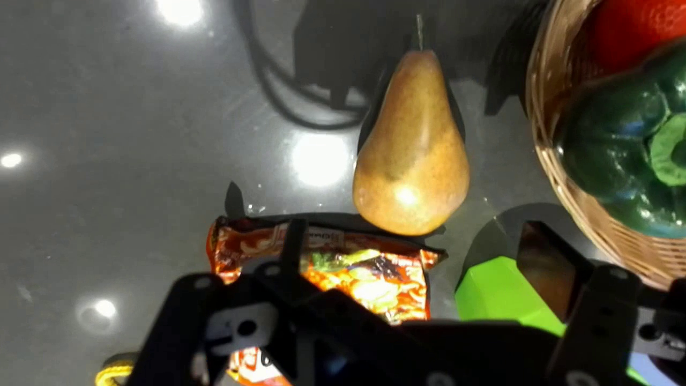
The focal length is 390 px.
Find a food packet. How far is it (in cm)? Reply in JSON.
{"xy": [370, 266], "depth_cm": 26.2}
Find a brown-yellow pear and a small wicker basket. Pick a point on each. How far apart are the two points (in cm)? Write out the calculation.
Brown-yellow pear: at (410, 181), depth ≈ 21.1 cm
Small wicker basket: at (560, 63), depth ≈ 22.1 cm
Gap across the image ≈ 10.9 cm
Depth gap = 22.1 − 21.1 = 1.0 cm
Distance = √(gap across the image² + depth gap²) = √(10.9² + 1.0²) = 10.9 cm
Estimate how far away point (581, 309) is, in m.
0.093
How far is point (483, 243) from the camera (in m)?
0.294
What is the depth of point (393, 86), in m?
0.220
